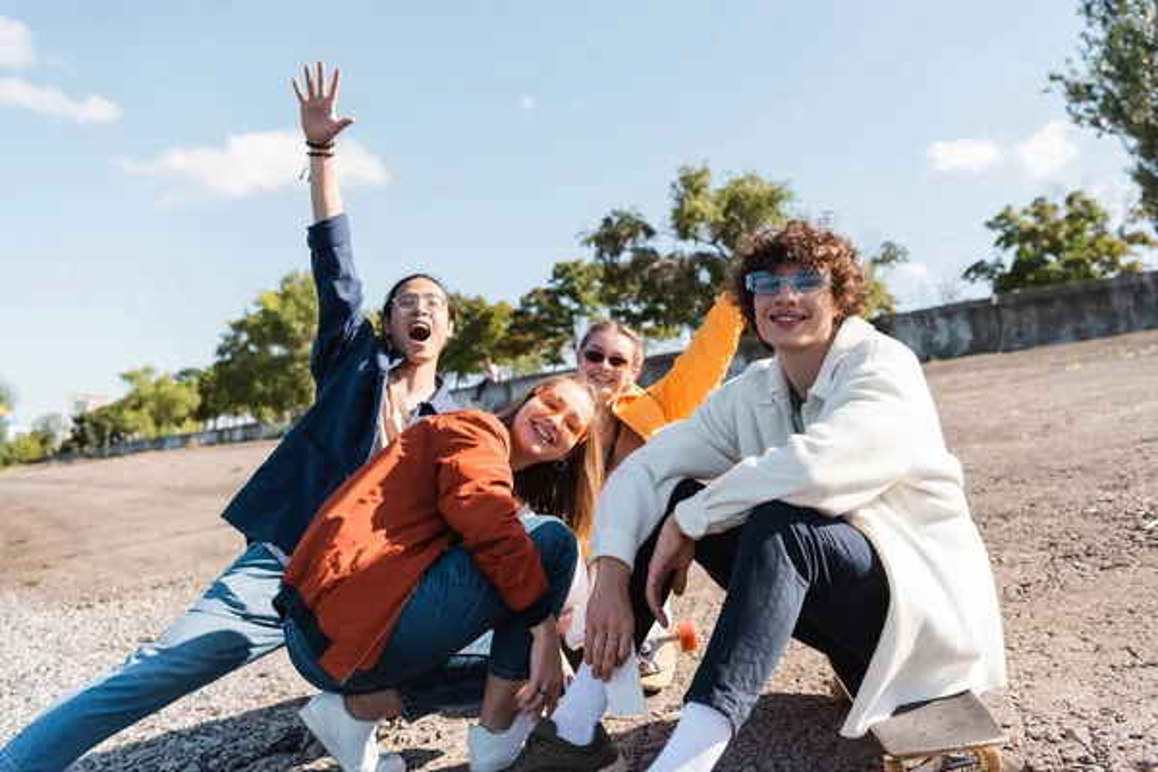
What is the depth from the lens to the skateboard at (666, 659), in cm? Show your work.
Opposite edges: (694, 623), (642, 688)
Physical span across the view ≈ 32.1 cm
Span in pixels = √((694 - 642)² + (688 - 623)²) = 83 px
Focal length ≈ 840 px
Distance from the camera = focal length · physical span / span in pixels = 840 · 32.1 / 83 = 324.9 cm
